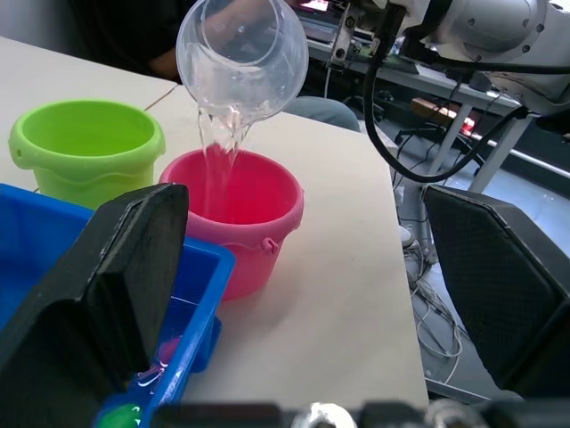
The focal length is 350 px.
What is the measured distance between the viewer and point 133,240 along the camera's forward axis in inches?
2.48

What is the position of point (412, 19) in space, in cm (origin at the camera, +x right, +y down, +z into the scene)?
(9.4, -14.2, 25.0)

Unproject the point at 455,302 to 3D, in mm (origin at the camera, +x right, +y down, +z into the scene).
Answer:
(41, 21, 83)

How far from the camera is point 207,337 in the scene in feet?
0.687

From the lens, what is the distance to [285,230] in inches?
10.23

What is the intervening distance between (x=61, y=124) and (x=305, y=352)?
0.913 ft

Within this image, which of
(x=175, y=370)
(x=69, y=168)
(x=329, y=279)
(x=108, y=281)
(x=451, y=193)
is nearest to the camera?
(x=108, y=281)

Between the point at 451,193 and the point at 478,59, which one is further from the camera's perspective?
the point at 478,59

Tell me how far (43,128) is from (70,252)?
29.0 centimetres

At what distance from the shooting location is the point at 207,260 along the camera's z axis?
224mm

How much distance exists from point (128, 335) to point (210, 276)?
0.166 metres

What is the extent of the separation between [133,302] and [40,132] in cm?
29.5

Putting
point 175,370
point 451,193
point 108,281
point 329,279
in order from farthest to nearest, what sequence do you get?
point 329,279 > point 175,370 > point 451,193 > point 108,281

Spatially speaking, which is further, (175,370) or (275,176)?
(275,176)

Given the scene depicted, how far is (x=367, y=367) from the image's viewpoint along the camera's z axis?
26.7 cm

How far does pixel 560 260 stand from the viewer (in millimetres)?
61

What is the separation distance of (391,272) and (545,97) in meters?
0.202

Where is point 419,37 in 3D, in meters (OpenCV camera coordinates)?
(0.104, -0.135, 0.263)

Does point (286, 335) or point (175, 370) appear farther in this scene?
point (286, 335)

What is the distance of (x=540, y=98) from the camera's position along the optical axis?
0.280 m

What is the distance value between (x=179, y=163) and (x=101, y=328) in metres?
0.231

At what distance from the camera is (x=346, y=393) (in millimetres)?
247

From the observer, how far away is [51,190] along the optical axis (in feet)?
0.861
